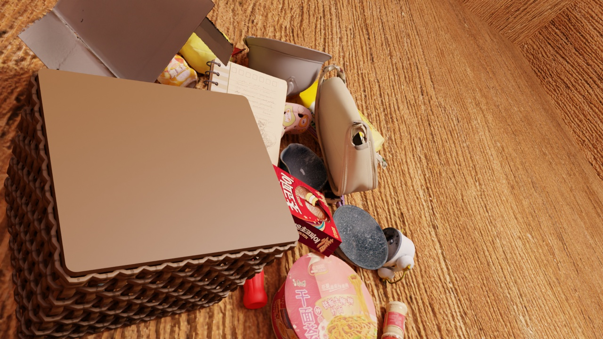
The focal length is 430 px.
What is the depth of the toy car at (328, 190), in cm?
92.0
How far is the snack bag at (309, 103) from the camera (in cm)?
103.1
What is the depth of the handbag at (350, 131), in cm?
86.5
